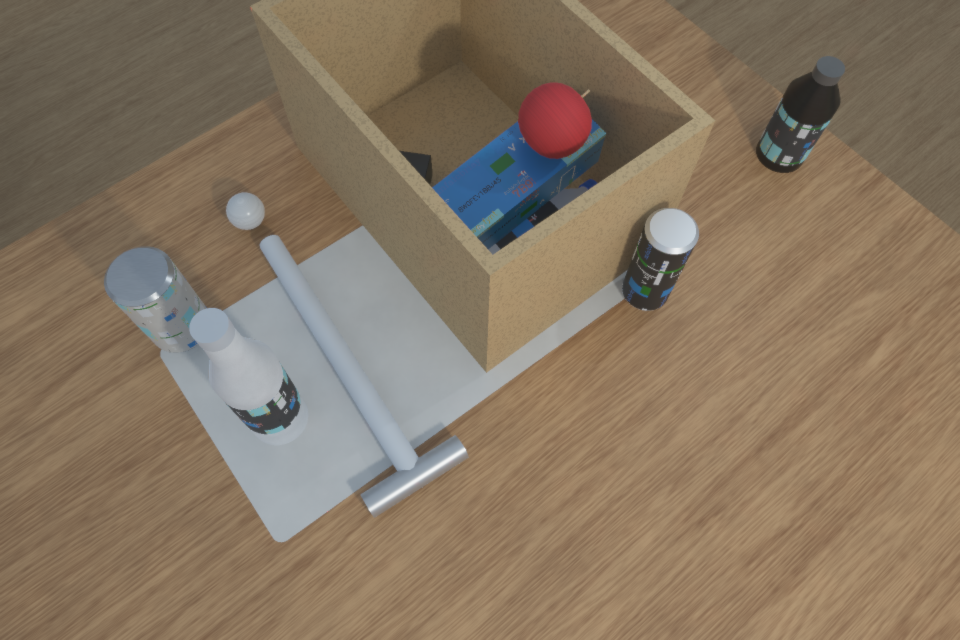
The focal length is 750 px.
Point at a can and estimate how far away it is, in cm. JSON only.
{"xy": [154, 296], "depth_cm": 71.4}
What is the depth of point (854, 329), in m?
0.84
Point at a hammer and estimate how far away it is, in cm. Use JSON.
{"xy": [363, 393], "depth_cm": 77.4}
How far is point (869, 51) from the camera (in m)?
1.88
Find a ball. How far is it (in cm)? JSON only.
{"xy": [245, 211], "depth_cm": 85.2}
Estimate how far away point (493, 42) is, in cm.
89.8
